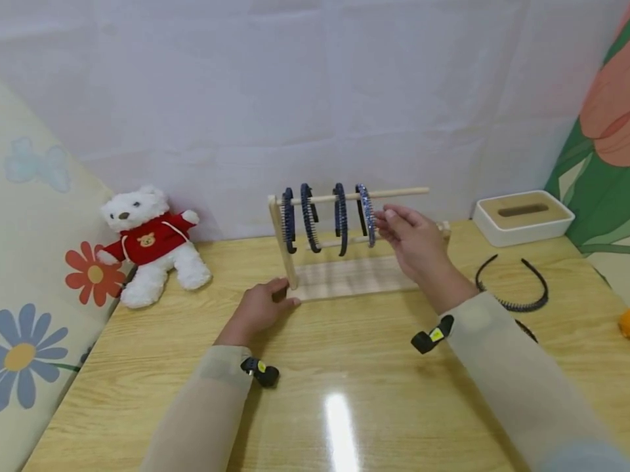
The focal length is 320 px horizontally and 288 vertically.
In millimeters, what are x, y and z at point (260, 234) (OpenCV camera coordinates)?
(-129, -4, 790)

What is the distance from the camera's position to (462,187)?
712 mm

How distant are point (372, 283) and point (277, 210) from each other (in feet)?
0.896

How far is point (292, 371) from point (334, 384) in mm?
75

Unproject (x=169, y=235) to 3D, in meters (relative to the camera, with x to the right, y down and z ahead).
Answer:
(-0.312, -0.001, 0.725)

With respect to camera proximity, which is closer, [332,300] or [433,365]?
[433,365]

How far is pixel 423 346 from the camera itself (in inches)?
17.43

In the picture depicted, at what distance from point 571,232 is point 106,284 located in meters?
1.014

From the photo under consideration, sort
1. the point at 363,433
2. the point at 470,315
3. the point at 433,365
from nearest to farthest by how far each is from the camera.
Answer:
1. the point at 470,315
2. the point at 363,433
3. the point at 433,365

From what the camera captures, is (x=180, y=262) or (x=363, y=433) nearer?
(x=363, y=433)

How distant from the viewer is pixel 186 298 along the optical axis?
2.284ft

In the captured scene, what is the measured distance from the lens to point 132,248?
72.7cm

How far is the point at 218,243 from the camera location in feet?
2.728

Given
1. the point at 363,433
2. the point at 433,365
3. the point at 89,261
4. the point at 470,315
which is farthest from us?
the point at 89,261

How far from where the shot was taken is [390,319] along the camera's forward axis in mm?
602

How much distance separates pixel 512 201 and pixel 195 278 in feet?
2.395

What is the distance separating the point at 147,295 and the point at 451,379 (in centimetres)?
60.0

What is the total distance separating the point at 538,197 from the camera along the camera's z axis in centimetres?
69.8

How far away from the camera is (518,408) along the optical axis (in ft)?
1.174

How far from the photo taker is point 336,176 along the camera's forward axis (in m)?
0.676

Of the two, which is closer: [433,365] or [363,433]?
[363,433]

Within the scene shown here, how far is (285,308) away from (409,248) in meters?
0.279

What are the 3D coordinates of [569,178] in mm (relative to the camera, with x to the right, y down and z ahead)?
(558, -139, 650)
